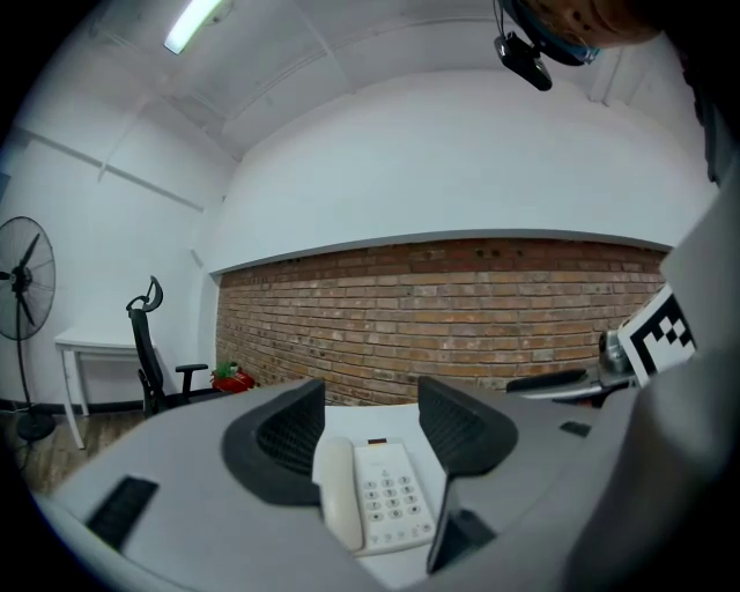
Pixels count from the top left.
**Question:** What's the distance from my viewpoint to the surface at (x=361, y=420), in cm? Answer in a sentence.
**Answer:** From the viewpoint of this photo, the surface at (x=361, y=420) is 46.9 cm away.

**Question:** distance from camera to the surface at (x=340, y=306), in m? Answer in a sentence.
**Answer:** The surface at (x=340, y=306) appears at a camera distance of 0.931 m.

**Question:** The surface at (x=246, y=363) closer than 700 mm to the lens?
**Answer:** No

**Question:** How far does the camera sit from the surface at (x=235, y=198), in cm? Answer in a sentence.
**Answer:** From the viewpoint of this photo, the surface at (x=235, y=198) is 144.5 cm away.

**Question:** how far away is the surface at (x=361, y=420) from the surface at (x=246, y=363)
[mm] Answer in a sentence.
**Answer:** A straight line from the surface at (x=246, y=363) to the surface at (x=361, y=420) would be 1228 mm long.

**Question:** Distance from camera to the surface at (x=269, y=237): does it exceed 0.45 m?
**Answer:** Yes

